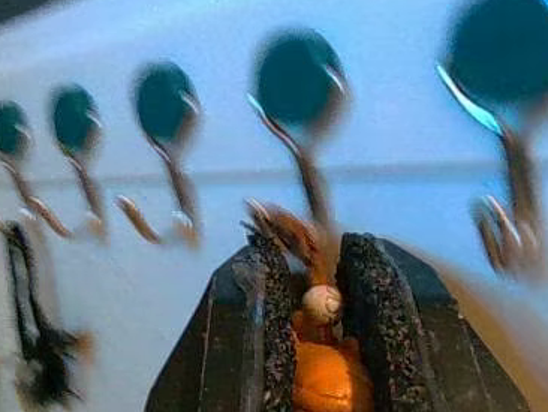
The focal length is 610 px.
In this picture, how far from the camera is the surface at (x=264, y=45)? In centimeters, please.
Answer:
12.4 cm
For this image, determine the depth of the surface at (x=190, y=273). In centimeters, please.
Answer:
15.2 cm
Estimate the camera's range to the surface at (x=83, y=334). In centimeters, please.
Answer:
19.8 cm
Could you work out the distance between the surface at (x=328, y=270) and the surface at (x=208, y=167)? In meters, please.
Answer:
0.039 m
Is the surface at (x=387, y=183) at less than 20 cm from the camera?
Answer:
yes
